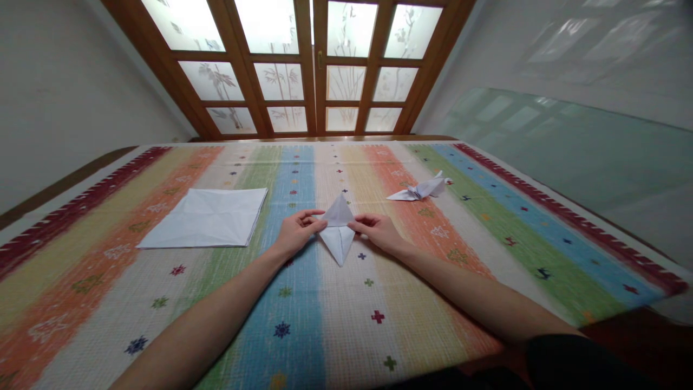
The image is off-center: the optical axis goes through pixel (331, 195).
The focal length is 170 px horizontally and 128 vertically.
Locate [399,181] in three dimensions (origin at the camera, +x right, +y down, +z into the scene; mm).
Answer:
(216, -60, 533)

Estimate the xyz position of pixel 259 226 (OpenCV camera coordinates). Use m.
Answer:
(-0.165, 0.092, 0.386)

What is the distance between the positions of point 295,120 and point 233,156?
1701mm

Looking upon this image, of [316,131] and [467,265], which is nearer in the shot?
[467,265]

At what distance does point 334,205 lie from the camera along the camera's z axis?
1.056 ft

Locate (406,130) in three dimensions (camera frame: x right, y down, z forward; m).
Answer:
(0.976, -1.132, 2.184)

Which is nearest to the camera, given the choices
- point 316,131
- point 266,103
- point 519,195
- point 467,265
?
point 467,265

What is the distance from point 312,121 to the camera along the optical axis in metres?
1.987

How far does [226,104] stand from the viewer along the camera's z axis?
168.3 cm

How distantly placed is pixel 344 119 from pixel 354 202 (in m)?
1.982

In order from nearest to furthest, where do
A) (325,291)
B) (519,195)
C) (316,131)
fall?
(325,291), (519,195), (316,131)

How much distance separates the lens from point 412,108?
1908mm

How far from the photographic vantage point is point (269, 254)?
0.278 m

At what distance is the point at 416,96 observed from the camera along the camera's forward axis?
70.50 inches

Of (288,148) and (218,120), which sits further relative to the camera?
(218,120)

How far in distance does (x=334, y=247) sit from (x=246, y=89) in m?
2.083

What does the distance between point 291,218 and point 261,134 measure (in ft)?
7.204

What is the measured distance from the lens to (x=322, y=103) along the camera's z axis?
1.844m

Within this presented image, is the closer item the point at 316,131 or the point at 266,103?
the point at 266,103

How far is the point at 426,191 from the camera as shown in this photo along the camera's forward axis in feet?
1.478

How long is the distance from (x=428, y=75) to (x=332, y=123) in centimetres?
108.3

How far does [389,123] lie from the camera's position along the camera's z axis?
210.5cm

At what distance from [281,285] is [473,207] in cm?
53.5
